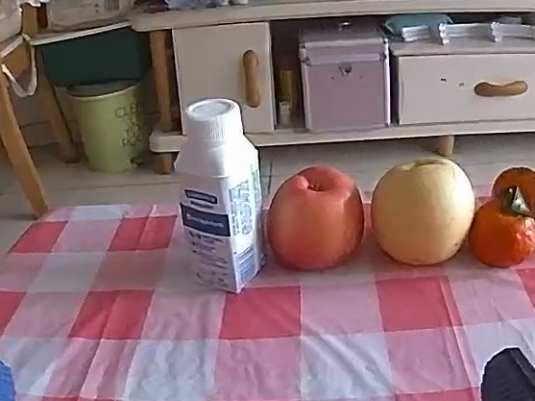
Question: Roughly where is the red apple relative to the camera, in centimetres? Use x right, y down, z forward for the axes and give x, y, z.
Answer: [4.4, 1.7, 42.0]

